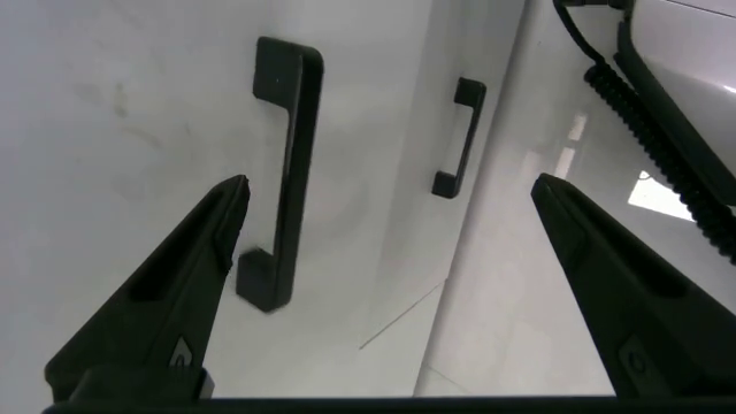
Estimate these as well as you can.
Q1. Estimate depth: point (188, 276).
A: 0.081 m
B: 0.051 m
A1. A

Q2. Estimate depth: point (222, 205).
A: 0.104 m
B: 0.441 m
C: 0.273 m
D: 0.169 m
A2. A

Q3. Estimate depth: point (198, 283).
A: 0.086 m
B: 0.188 m
C: 0.276 m
D: 0.127 m
A3. A

Q4. Estimate depth: point (565, 367).
A: 0.313 m
B: 0.447 m
A4. B

Q5. Estimate depth: point (484, 262).
A: 0.471 m
B: 0.244 m
A5. A

Q6. Estimate depth: point (618, 299).
A: 0.040 m
B: 0.019 m
C: 0.084 m
A6. C

Q7. Depth estimate for point (170, 324), please.
A: 0.515 m
B: 0.268 m
C: 0.140 m
D: 0.073 m
A7. D

Q8. What is the direct line distance between point (565, 367) and point (188, 276)?
A: 0.491 m
B: 0.227 m
C: 1.059 m
A8. A

